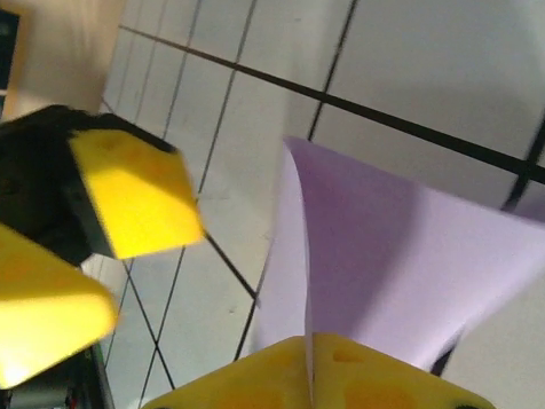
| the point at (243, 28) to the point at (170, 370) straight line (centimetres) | 22.3 |
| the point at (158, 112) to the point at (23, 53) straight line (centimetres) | 36.6 |
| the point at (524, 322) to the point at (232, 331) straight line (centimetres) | 15.6 |
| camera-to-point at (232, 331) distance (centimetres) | 23.7 |
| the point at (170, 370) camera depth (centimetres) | 30.2 |
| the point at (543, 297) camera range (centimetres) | 10.7 |
